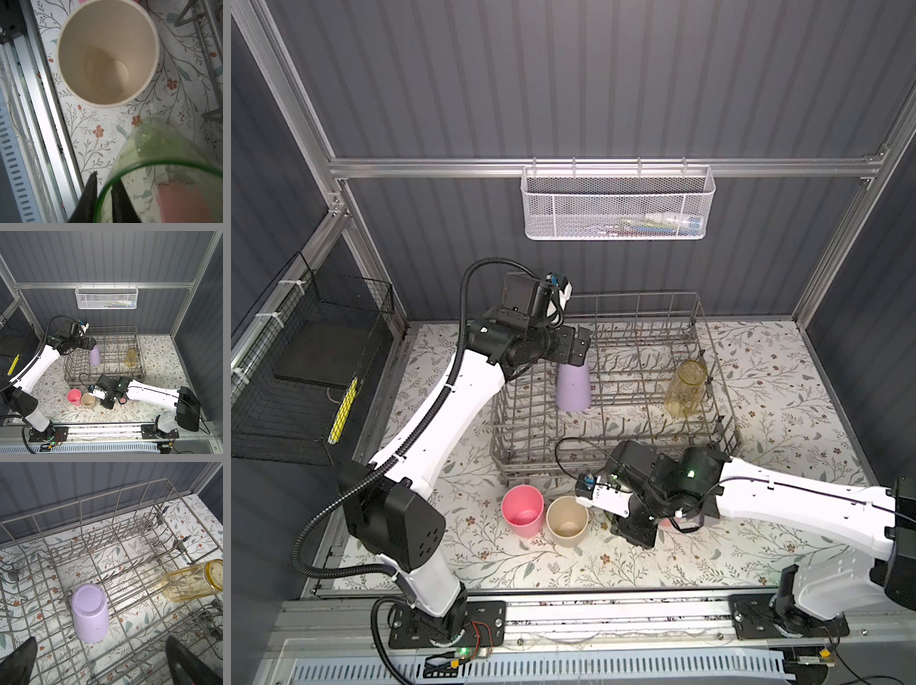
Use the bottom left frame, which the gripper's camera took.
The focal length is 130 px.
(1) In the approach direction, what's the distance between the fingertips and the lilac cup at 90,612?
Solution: 92 millimeters
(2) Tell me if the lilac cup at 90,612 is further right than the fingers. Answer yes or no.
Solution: no
